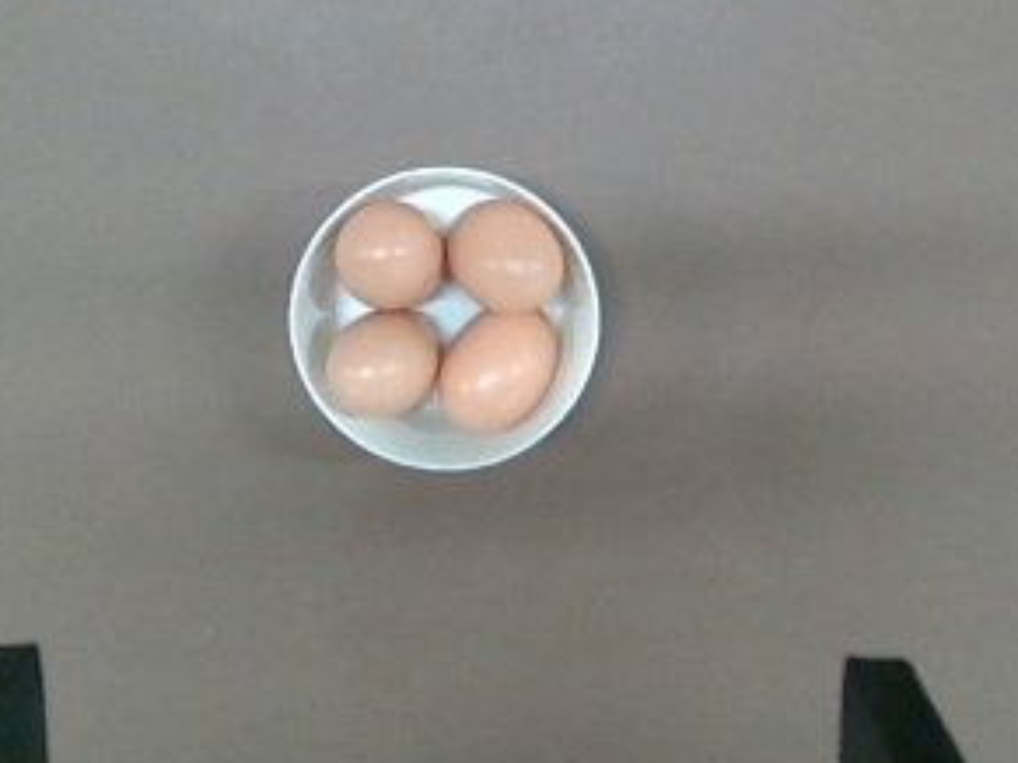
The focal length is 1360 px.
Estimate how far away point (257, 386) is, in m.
0.570
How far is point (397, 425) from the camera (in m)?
0.536
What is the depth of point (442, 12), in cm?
55.4
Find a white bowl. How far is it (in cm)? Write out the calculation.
Location: (421, 439)
Edge pixels: (288, 320), (599, 320)
Apparent size = 599 - 288 = 311 px
Physical size: about 12.3 cm
Depth = focal length * physical size / apparent size = 1360 * 12.3 / 311 = 53.8 cm
